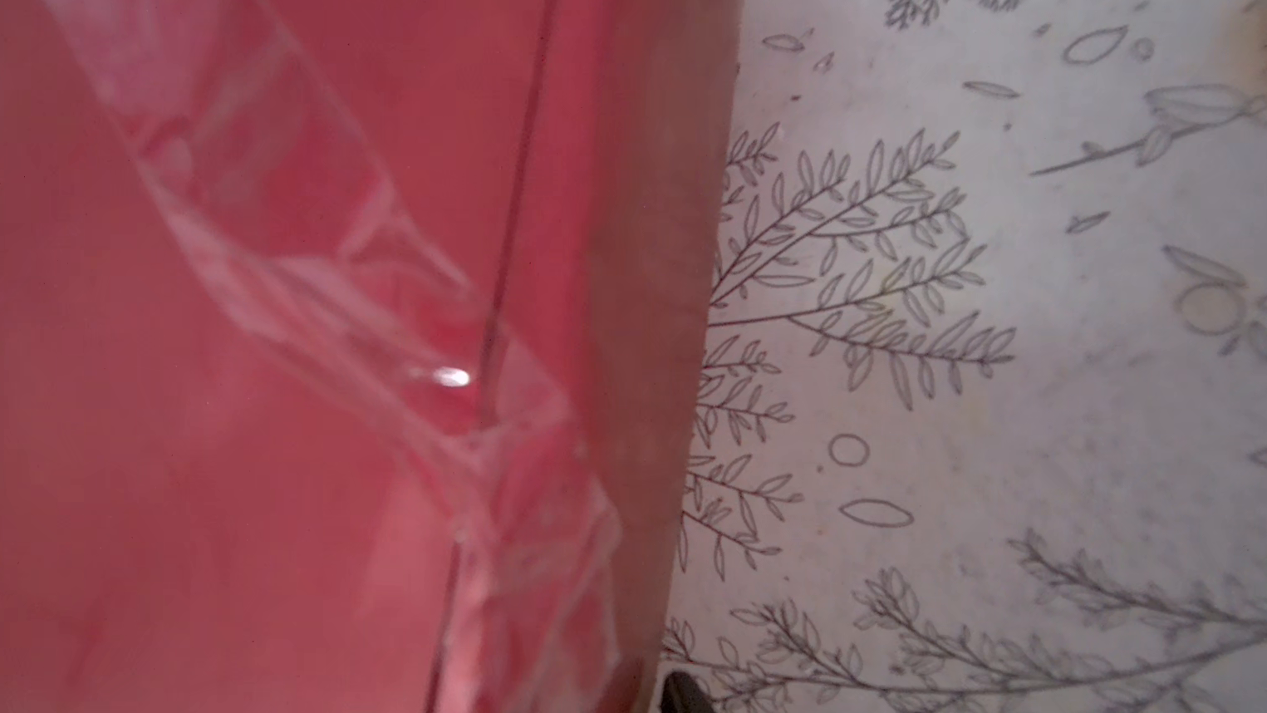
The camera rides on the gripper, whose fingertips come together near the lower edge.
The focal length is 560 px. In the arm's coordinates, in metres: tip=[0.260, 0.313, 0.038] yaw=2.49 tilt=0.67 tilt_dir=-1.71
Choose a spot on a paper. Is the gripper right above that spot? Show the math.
Paper: at (1014, 625)
Going straight down, the gripper lands at: (591, 656)
Error right in the image ~ 0.074 m
Error up in the image ~ 0.012 m
Image right, in the arm's axes = (cos(yaw), sin(yaw)) = (cos(2.49), sin(2.49)) = (-0.795, 0.606)
Image up, in the arm's axes = (-sin(yaw), cos(yaw)) = (-0.606, -0.795)
Move = error right * image right + error up * image up = 0.074 * (-0.795, 0.606) + 0.012 * (-0.606, -0.795) = (-0.066, 0.035) m
Goal = tip + move = (0.260, 0.313) + (-0.066, 0.035) = (0.194, 0.348) m
Distance to move = sqrt((-0.066)**2 + 0.035**2) = 0.075 m
Lined up (within 0.02 m)? 0.075 >= 0.02, so no
